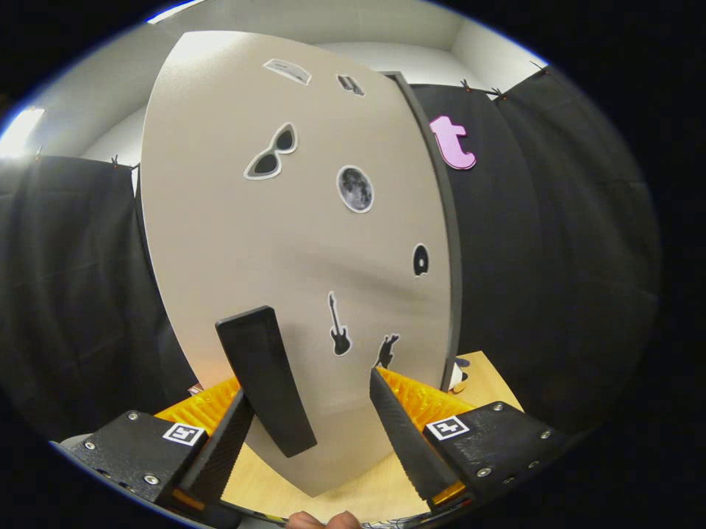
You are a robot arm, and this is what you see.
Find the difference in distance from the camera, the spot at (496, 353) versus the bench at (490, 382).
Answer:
0.232m
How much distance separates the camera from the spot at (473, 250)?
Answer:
0.808m
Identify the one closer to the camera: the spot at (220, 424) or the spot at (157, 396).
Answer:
the spot at (220, 424)
